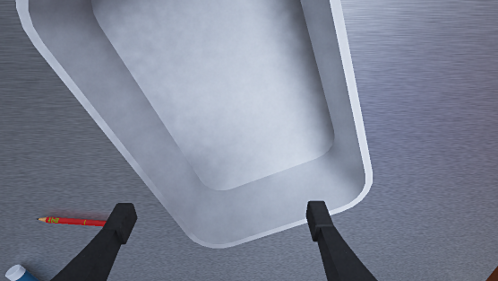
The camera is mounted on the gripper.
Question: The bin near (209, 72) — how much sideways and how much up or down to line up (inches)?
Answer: left 0.8 inches, up 0.8 inches

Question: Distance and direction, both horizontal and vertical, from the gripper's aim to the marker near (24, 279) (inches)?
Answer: left 11.7 inches, down 10.2 inches

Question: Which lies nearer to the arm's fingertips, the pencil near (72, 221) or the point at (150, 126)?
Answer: the point at (150, 126)

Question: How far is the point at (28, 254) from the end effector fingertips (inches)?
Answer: 15.6 inches

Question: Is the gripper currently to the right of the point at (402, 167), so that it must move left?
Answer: no

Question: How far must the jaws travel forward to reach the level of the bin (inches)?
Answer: 6.2 inches

